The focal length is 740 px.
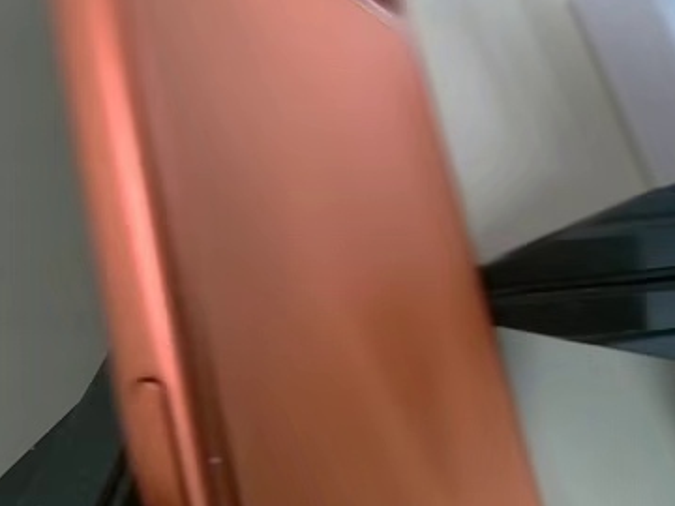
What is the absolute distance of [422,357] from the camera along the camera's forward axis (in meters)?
0.103

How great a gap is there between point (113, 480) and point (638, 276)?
0.090m

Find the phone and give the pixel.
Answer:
[312, 295]

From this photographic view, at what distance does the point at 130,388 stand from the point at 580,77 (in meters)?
0.152

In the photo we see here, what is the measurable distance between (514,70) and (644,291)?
0.217 ft

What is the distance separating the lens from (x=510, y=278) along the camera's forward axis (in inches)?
4.98

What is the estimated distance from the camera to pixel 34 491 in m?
0.067

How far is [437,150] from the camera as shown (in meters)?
0.128

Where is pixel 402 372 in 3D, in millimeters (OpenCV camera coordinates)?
(9, 16, 97)

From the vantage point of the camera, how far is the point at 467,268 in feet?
0.406

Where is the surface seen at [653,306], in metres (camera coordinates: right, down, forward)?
(0.053, 0.009, 0.119)

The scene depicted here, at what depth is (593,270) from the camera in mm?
122

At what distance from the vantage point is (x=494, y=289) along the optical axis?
128 mm

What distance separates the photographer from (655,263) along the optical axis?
119 millimetres

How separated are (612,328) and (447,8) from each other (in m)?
0.076
